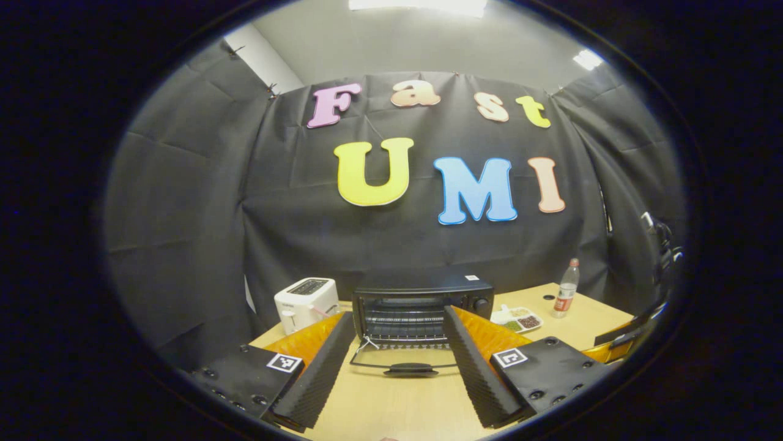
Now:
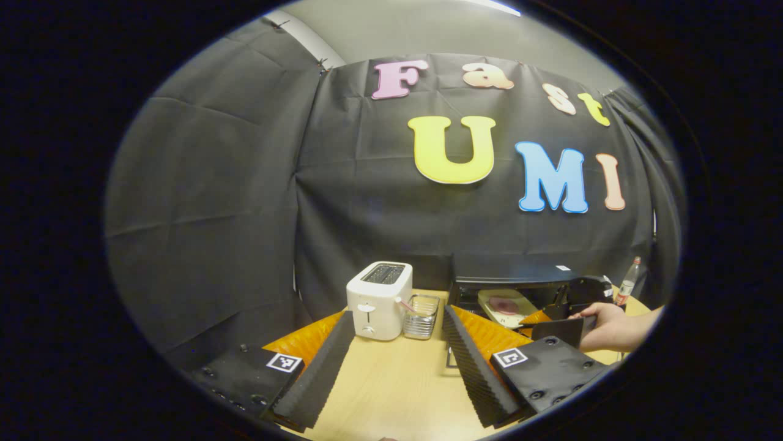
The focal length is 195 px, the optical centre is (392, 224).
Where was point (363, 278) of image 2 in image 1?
[290, 291]
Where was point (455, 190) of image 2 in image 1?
[376, 211]
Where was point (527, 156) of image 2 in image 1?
[446, 172]
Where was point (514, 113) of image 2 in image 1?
[438, 128]
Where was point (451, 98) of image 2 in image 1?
[376, 121]
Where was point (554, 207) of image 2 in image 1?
[477, 218]
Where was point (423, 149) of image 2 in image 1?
[345, 176]
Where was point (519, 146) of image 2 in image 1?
[437, 162]
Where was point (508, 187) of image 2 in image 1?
[427, 203]
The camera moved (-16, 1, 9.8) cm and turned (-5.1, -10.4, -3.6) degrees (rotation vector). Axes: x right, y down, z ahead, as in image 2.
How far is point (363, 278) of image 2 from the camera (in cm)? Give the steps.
Same point in image 1: (290, 291)
Lens distortion: too large to triangulate
Estimated depth: about 48.9 cm
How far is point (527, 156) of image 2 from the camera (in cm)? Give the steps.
Same point in image 1: (446, 172)
Lens distortion: too large to triangulate
Estimated depth: about 61.5 cm
